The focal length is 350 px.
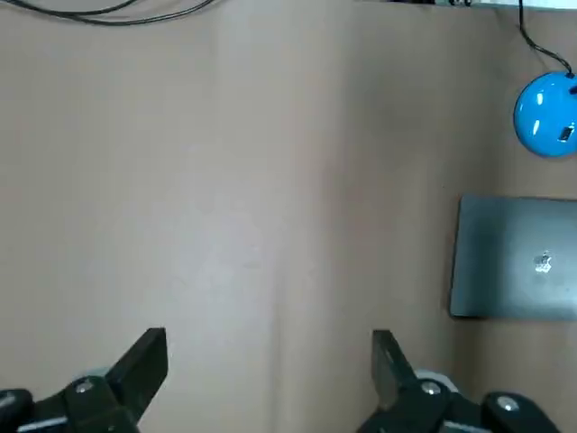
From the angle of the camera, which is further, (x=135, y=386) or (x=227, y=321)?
(x=227, y=321)

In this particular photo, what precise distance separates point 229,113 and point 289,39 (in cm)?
15.9

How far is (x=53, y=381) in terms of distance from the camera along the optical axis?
621 millimetres

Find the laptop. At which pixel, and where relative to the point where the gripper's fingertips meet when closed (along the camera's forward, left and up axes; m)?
(519, 256), offset (0.456, -0.414, -0.011)

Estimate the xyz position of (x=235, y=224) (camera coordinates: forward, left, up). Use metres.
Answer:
(0.603, 0.093, -0.005)

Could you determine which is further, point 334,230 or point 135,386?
point 334,230

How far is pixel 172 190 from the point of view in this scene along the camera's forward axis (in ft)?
1.96

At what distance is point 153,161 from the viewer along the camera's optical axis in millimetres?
593

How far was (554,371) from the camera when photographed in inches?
25.05

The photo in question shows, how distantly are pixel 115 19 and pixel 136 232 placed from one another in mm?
355

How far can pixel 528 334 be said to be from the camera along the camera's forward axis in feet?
2.07

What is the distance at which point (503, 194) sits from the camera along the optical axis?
1.997 ft

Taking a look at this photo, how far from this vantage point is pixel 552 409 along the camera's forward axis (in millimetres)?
641

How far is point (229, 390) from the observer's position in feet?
2.06

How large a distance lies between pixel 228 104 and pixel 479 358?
634 millimetres

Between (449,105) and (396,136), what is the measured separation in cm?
10.6

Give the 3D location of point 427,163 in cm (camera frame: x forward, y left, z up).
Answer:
(60.1, -23.7, 10.0)

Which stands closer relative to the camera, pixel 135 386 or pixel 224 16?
pixel 135 386
